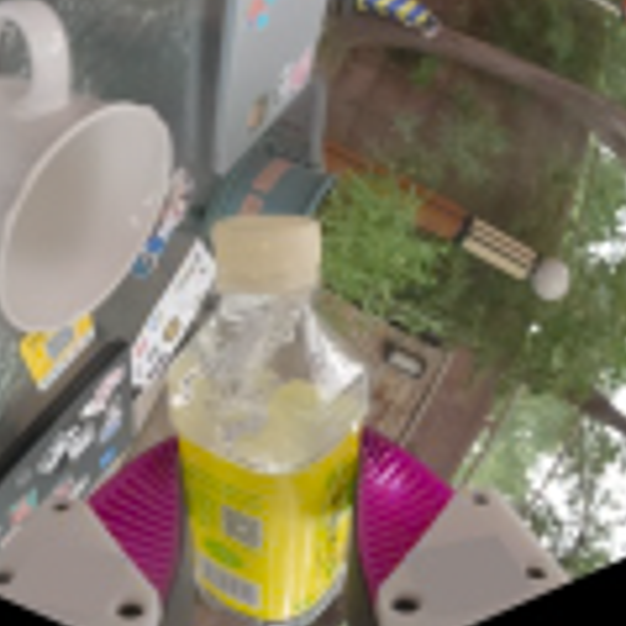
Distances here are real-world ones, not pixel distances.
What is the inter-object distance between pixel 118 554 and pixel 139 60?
0.295m

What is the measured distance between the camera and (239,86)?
0.377 metres

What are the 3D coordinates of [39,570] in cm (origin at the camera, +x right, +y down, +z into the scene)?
(-5.0, 5.3, 6.6)

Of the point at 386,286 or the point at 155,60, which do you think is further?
the point at 386,286

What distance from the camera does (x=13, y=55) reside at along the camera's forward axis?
163mm

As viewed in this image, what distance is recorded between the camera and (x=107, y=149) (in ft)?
0.554

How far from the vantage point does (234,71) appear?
1.153ft

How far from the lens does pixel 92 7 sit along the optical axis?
192 mm

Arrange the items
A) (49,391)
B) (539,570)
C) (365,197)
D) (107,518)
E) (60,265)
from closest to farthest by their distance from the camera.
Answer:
1. (539,570)
2. (107,518)
3. (60,265)
4. (49,391)
5. (365,197)

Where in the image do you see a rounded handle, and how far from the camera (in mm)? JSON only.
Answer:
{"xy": [7, 55], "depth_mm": 160}

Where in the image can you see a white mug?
(39, 181)

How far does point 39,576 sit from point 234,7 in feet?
1.209

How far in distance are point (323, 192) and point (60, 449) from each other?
40.7 centimetres

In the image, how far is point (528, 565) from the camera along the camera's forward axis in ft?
0.241

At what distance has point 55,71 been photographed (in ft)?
0.407

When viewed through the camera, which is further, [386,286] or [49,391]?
[386,286]

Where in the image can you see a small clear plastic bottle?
[270, 455]

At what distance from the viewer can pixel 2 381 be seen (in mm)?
299

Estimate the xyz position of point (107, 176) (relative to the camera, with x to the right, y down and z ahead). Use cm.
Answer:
(-9.0, -5.8, 18.0)

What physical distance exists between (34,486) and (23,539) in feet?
1.320
